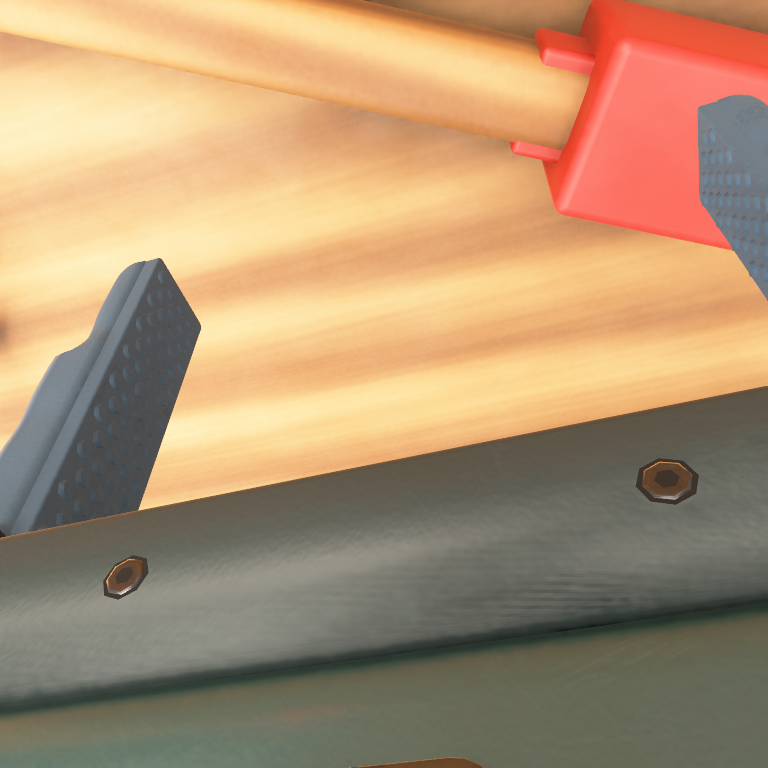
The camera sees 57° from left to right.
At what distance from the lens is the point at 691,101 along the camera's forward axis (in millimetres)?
190

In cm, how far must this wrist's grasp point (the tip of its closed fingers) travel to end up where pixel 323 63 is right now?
8.2

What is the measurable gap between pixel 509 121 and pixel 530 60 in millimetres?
17

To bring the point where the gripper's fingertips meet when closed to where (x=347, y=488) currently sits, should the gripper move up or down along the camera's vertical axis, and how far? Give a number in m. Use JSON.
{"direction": "down", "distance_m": 0.043}

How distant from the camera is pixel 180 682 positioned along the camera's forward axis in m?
0.06

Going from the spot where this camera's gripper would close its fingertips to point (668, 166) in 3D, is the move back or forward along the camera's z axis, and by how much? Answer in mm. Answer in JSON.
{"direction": "forward", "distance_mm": 53}

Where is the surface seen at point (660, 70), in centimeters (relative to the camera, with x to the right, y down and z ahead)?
(7.2, -8.2, 18.5)

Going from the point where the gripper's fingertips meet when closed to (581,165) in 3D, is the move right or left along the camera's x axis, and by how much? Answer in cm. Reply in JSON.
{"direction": "right", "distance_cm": 4.9}

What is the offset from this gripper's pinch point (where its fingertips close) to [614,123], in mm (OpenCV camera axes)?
(55, -39, 46)

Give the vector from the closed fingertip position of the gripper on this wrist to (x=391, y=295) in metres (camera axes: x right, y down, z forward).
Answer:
(-0.005, -0.004, 0.143)

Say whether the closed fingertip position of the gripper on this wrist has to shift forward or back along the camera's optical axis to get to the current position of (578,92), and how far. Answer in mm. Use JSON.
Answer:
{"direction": "forward", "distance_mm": 54}

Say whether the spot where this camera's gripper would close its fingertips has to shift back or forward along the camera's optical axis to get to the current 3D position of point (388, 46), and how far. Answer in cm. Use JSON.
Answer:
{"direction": "forward", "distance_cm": 4.9}

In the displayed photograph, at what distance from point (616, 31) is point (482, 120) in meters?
0.04

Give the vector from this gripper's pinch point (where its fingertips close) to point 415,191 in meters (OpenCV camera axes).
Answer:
(0.004, -0.038, 0.112)

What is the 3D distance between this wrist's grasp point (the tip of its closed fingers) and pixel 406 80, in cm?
7.6

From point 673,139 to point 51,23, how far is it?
17.6 centimetres

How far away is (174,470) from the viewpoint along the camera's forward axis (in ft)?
1.20

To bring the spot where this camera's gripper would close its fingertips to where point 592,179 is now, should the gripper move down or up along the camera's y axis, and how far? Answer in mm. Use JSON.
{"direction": "up", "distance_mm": 27}

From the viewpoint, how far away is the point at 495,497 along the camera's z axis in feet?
0.20

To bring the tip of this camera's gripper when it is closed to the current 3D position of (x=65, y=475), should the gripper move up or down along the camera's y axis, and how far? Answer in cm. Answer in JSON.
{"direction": "down", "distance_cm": 4.7}
